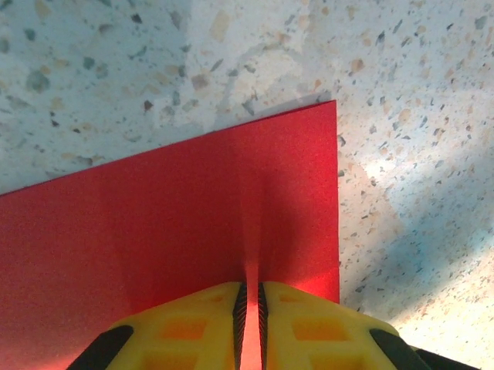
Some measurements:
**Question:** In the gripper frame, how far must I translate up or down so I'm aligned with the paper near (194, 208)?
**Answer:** Up by 3.5 centimeters.

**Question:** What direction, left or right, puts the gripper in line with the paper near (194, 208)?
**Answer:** Left.

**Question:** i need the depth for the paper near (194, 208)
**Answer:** About 7.3 centimeters.

